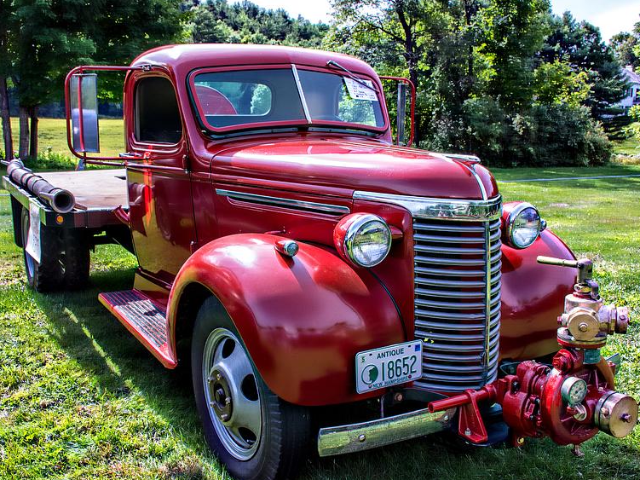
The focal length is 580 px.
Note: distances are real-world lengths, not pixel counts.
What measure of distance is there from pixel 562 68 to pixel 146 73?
26460 mm

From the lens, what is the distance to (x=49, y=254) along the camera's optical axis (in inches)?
210

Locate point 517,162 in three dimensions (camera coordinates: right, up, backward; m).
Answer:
(8.45, 3.32, -25.27)

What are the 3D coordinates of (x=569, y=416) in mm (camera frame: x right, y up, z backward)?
(1006, -712, -2386)

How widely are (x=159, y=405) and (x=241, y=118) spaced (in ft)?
6.07

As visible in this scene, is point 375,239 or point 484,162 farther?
point 484,162

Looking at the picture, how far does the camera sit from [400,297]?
103 inches

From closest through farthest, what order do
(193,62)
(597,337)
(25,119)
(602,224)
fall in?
1. (597,337)
2. (193,62)
3. (602,224)
4. (25,119)

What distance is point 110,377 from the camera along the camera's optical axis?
12.6ft

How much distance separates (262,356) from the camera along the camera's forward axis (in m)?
2.35

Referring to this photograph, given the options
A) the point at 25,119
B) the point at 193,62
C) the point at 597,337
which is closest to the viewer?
the point at 597,337

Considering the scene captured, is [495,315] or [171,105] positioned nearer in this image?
[495,315]

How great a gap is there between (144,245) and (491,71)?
2357 centimetres

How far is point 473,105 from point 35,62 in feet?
55.3

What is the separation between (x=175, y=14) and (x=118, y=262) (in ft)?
60.7

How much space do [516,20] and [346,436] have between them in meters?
26.4

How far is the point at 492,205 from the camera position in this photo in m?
2.64

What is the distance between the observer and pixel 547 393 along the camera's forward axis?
2363mm

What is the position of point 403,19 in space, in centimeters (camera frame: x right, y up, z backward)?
(364, 963, -2561)

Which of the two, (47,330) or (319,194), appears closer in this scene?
(319,194)

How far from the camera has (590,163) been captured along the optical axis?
86.3 feet

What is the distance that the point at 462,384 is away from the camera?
2.66 metres

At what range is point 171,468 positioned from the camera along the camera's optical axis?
111 inches
